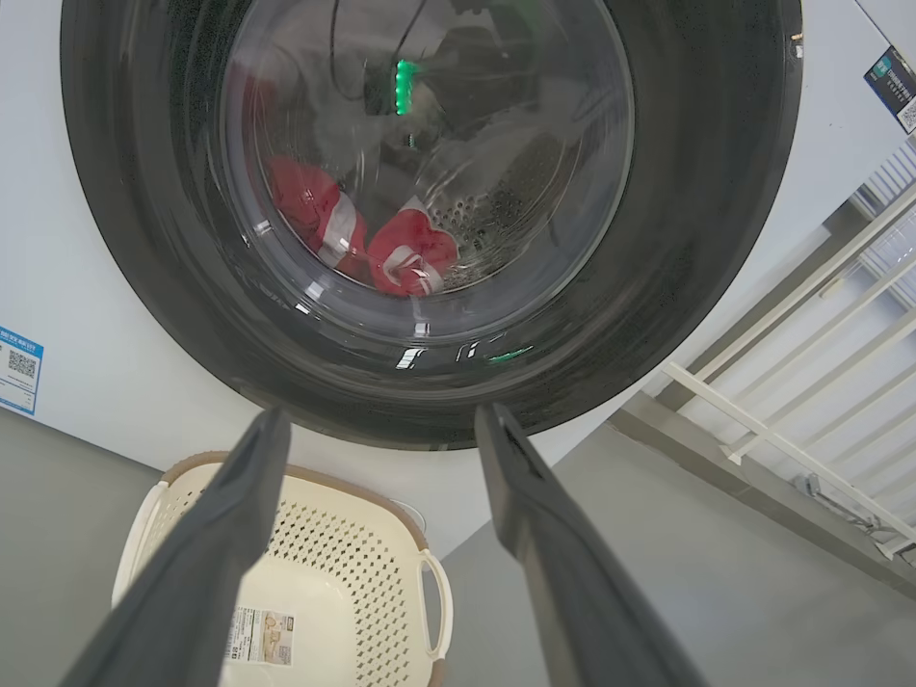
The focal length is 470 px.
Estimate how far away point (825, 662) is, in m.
1.014
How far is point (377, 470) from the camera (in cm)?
50.9
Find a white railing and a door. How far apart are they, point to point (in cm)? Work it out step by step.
White railing: at (906, 322), depth ~ 116.2 cm
Door: at (147, 242), depth ~ 33.8 cm
Offset across the image ~ 151.6 cm
Depth offset = 116.2 - 33.8 = 82.4 cm
Total distance = sqrt(offset across the image**2 + depth offset**2) = sqrt(151.6**2 + 82.4**2) = 172.5 cm
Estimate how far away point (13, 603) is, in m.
0.381
